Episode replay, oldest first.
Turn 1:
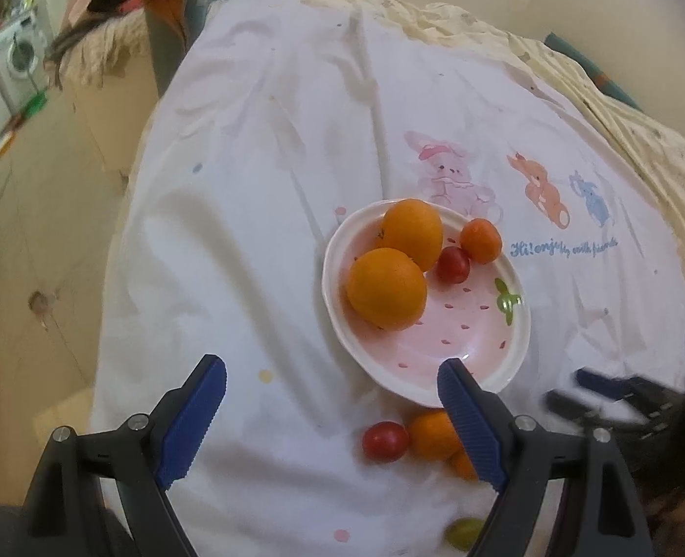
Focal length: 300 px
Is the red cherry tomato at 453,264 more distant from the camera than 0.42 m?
No.
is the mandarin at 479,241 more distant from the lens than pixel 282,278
Yes.
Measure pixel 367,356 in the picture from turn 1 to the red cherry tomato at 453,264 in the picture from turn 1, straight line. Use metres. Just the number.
0.121
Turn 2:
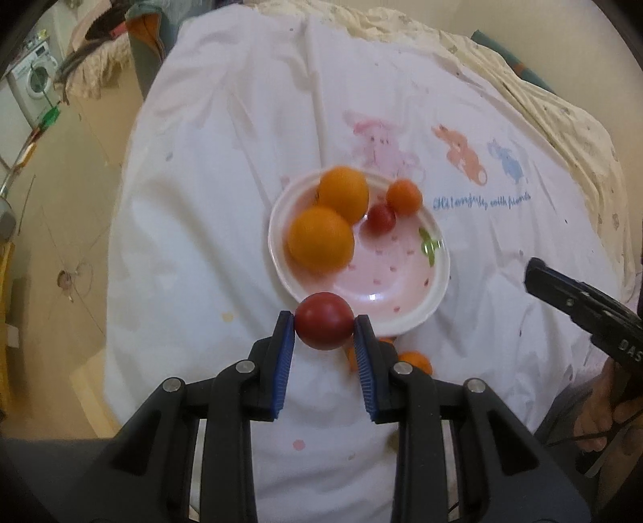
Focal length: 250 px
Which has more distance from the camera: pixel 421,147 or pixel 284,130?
pixel 421,147
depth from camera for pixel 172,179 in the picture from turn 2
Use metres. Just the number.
0.209
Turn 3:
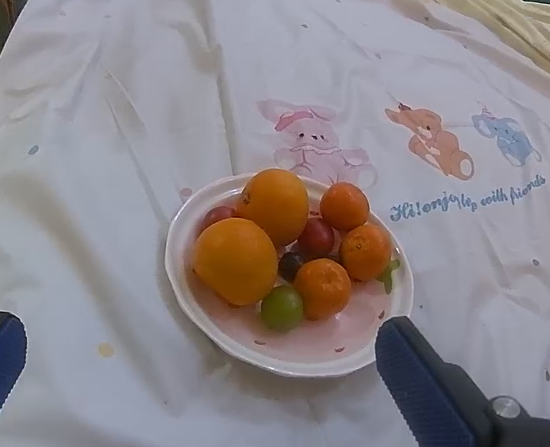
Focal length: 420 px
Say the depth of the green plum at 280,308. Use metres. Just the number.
0.289
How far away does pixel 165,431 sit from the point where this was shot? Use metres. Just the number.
0.217
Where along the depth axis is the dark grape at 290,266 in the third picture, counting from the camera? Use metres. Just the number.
0.332
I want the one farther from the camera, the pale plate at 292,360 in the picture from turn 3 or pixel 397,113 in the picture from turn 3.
pixel 397,113 in the picture from turn 3
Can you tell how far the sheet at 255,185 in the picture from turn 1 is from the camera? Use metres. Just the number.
0.254
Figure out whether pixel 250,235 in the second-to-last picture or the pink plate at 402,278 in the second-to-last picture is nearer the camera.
pixel 250,235 in the second-to-last picture
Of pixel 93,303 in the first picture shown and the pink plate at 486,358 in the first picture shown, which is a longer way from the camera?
pixel 93,303 in the first picture shown
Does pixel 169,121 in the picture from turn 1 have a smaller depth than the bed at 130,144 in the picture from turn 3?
Yes.
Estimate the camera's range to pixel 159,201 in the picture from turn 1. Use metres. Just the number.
0.224
